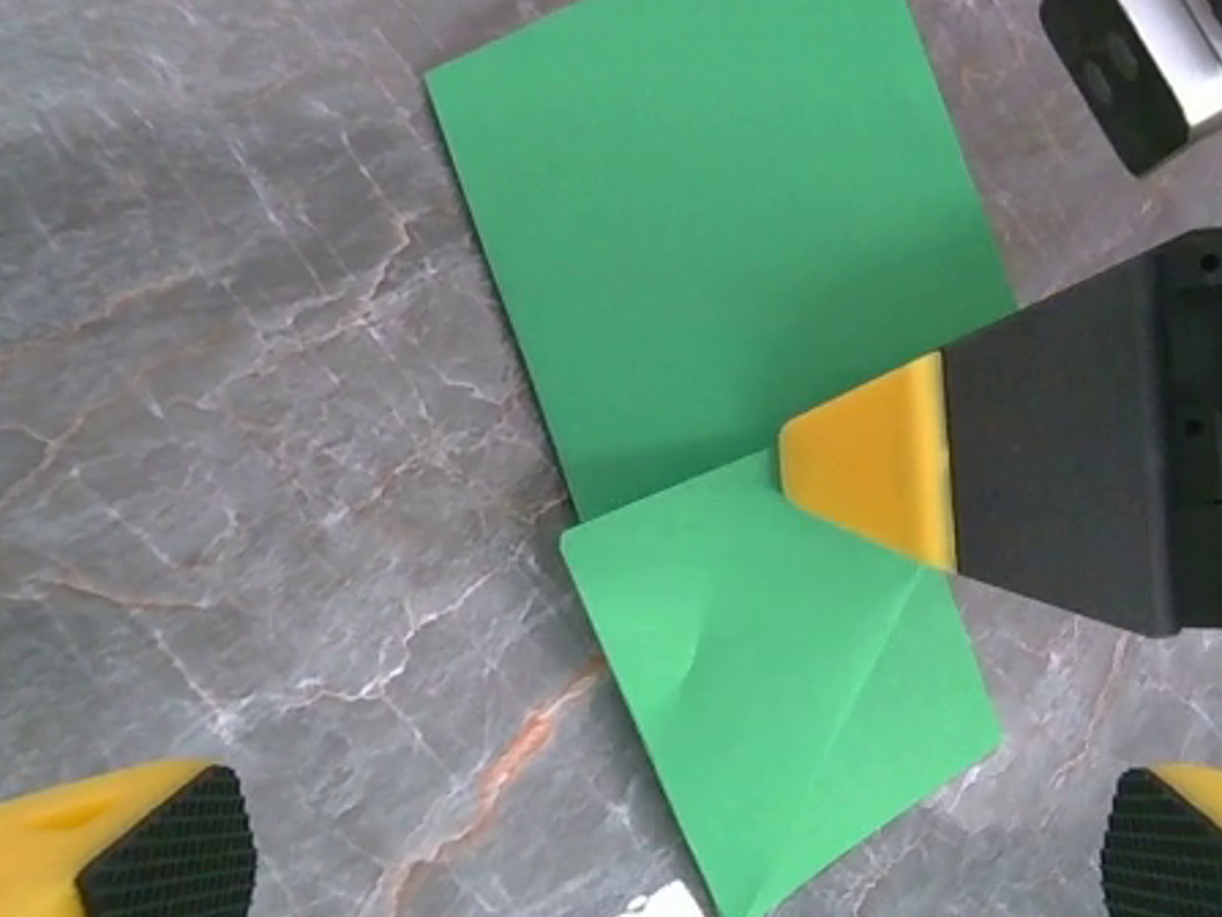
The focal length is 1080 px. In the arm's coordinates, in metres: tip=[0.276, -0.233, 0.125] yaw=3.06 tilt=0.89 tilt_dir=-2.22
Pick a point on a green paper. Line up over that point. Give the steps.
Green paper: at (795, 670)
Going straight down, the gripper lands at: (323, 759)
Error right in the picture ≈ 0.078 m
Error up in the picture ≈ 0.015 m
Picture right, in the arm's axes = (cos(yaw), sin(yaw)) = (cos(3.06), sin(3.06)) = (-0.997, 0.082)
Picture up, in the arm's axes = (-sin(yaw), cos(yaw)) = (-0.082, -0.997)
Move = error right · picture right + error up · picture up = 0.078 · (-0.997, 0.082) + 0.015 · (-0.082, -0.997) = (-0.079, -0.009) m
New position = tip + move = (0.276, -0.233) + (-0.079, -0.009) = (0.197, -0.242) m
Length of the move = √((-0.079)² + (-0.009)²) = 0.080 m
Lined up already (within 0.02 m)? 0.080 ≥ 0.02, so no
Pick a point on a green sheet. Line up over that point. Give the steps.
Green sheet: at (726, 214)
Going straight down, the gripper lands at: (323, 759)
Error right in the picture ≈ 0.058 m
Error up in the picture ≈ 0.101 m
Picture right, in the arm's axes = (cos(yaw), sin(yaw)) = (cos(3.06), sin(3.06)) = (-0.997, 0.082)
Picture up, in the arm's axes = (-sin(yaw), cos(yaw)) = (-0.082, -0.997)
Move = error right · picture right + error up · picture up = 0.058 · (-0.997, 0.082) + 0.101 · (-0.082, -0.997) = (-0.066, -0.096) m
New position = tip + move = (0.276, -0.233) + (-0.066, -0.096) = (0.210, -0.329) m
Length of the move = √((-0.066)² + (-0.096)²) = 0.116 m
Lined up already (within 0.02 m)? 0.116 ≥ 0.02, so no
